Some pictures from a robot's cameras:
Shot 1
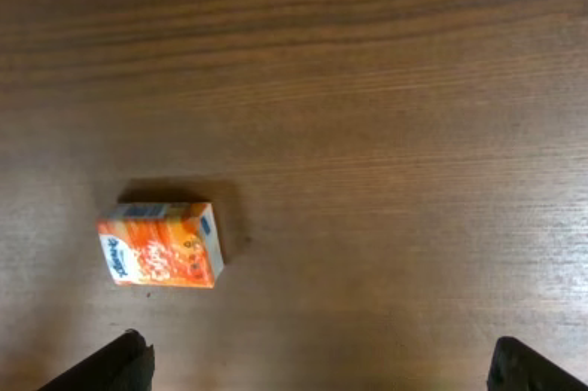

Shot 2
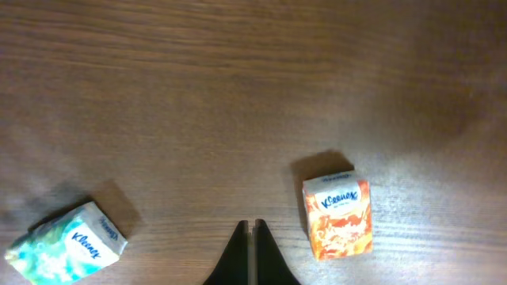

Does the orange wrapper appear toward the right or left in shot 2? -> right
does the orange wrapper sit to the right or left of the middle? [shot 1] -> left
